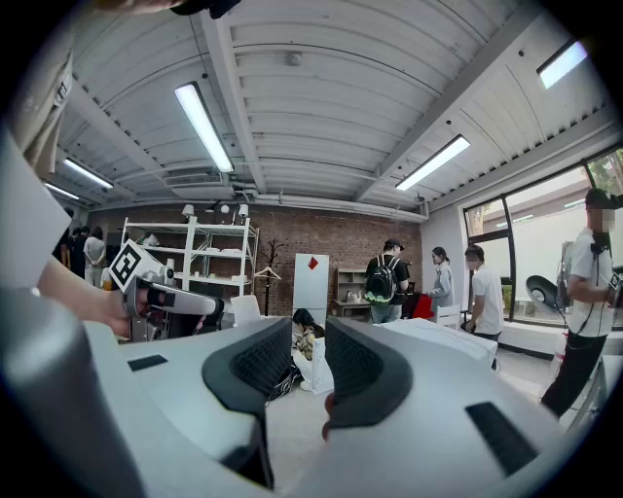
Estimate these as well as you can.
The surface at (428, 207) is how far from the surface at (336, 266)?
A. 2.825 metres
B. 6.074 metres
A
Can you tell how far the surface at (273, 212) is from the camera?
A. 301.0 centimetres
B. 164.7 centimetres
A
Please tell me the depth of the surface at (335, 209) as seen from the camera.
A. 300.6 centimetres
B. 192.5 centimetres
A
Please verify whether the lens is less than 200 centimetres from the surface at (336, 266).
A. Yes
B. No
B
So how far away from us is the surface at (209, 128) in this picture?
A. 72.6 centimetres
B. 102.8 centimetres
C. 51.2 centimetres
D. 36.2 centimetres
B
